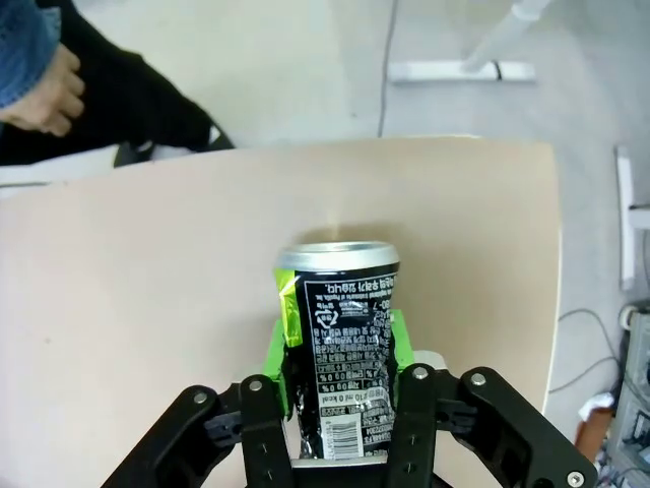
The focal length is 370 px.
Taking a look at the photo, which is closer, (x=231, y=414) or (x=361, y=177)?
(x=231, y=414)

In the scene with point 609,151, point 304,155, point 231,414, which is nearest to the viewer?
point 231,414

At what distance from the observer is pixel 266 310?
15.9 centimetres

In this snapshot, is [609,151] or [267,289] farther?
[609,151]

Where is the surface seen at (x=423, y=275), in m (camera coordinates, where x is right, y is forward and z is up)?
(0.045, 0.156, -0.009)

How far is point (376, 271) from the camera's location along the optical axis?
119mm

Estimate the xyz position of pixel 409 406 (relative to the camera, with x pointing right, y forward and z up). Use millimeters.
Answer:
(24, 89, -39)

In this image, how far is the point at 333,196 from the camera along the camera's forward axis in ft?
0.496

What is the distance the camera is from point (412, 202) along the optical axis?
151 mm

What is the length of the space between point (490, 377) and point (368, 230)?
0.257ft

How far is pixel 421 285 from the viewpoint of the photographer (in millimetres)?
157

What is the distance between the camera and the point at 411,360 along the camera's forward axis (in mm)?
110

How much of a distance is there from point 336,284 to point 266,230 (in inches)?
1.93

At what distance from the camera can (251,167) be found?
15.0 centimetres

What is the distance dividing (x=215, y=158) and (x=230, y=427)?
10.6cm

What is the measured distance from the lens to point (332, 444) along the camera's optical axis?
0.120 m

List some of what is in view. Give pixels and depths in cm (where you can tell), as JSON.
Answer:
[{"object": "black can", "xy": [337, 337], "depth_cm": 12.1}, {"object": "worktop", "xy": [133, 306]}]

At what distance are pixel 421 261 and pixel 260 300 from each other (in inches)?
2.82
